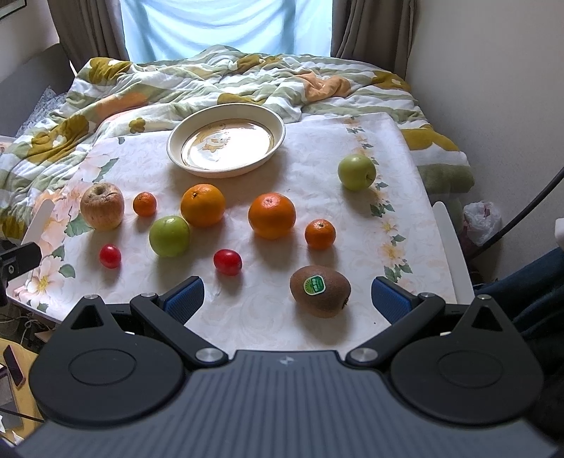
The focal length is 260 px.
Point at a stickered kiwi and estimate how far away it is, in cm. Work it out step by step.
Position in the image: (320, 291)
Opposite edges: (307, 312), (329, 268)
Size in pixels = sqrt((329 - 307)**2 + (312 - 268)**2) = 49 px
True size ~ 4.9 cm
Depth = focal length * true size / size in pixels = 260 * 4.9 / 49 = 26.0 cm
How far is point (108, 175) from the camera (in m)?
0.40
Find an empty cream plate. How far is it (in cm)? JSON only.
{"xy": [226, 144], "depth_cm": 42.9}
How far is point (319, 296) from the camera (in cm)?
24.0
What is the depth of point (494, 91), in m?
0.58
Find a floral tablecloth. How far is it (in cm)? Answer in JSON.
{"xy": [317, 141], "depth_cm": 44.5}
